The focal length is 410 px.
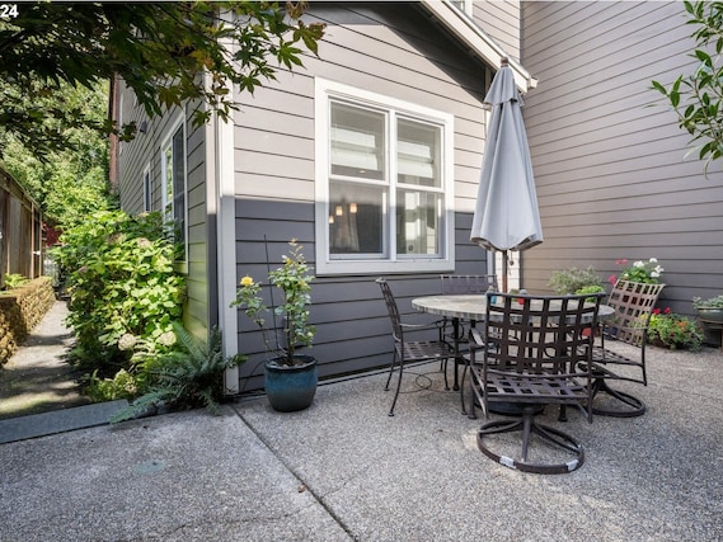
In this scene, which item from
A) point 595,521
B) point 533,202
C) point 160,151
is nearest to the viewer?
point 595,521

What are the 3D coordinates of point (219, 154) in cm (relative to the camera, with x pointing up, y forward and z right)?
(93, 331, -113)

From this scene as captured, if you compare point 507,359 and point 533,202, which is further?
point 533,202

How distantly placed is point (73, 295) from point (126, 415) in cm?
259

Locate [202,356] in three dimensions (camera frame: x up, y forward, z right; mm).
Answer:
(-672, 3276, -1253)

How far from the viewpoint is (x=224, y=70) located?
5.30ft

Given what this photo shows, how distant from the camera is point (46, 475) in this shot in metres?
2.27

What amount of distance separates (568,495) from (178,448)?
221 centimetres

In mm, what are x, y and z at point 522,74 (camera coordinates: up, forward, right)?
(2254, 4693, 1848)

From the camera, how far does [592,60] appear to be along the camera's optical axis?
6.19m

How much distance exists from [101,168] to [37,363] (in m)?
15.3

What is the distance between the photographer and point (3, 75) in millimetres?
1656

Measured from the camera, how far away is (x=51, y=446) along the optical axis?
8.64 feet

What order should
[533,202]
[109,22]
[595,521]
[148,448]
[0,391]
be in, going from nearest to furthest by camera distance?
[109,22], [595,521], [148,448], [533,202], [0,391]

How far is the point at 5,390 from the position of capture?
408cm

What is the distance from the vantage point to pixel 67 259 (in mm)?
4862

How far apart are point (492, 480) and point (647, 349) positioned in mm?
4102

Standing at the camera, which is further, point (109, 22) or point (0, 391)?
point (0, 391)

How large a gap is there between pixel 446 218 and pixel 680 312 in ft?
11.3

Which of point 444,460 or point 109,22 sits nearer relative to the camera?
point 109,22

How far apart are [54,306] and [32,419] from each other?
8522mm

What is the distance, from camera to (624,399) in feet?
10.4

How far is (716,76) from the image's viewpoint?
1.66 m
